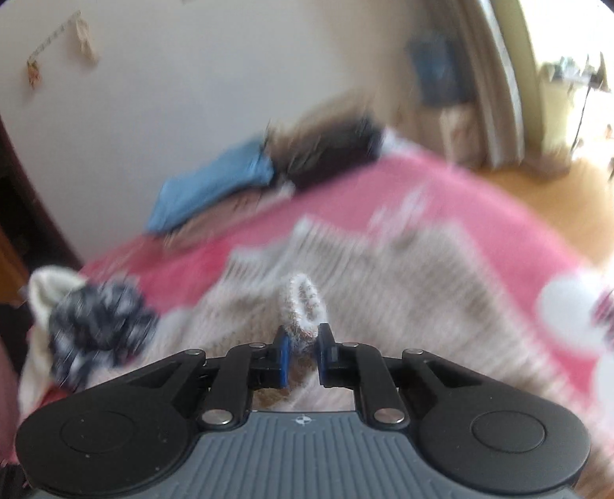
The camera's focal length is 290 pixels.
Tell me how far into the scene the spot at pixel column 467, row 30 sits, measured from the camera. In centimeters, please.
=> The depth is 91.6 centimeters.
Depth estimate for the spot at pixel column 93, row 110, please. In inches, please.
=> The spot at pixel column 93, row 110 sits about 43.9 inches away.
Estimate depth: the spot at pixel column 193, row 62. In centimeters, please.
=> The depth is 113.3 centimeters.
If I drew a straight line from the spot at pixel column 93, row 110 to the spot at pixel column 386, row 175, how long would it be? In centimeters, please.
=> approx 151.2 centimeters
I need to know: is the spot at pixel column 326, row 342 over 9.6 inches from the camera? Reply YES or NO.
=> NO
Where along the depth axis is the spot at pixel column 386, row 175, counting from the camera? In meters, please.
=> Roughly 0.507 meters.
